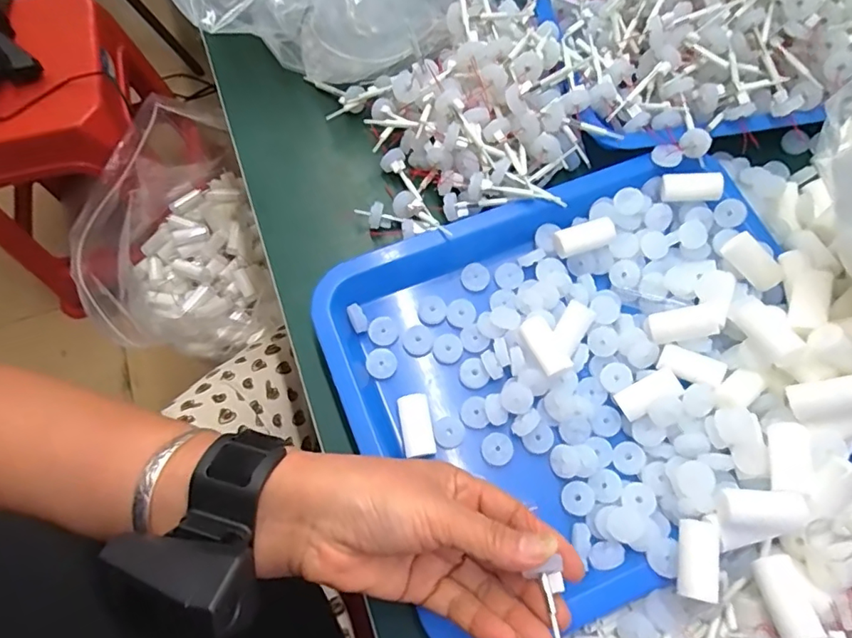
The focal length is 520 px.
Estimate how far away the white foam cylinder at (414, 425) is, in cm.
34.8
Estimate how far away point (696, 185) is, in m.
0.383
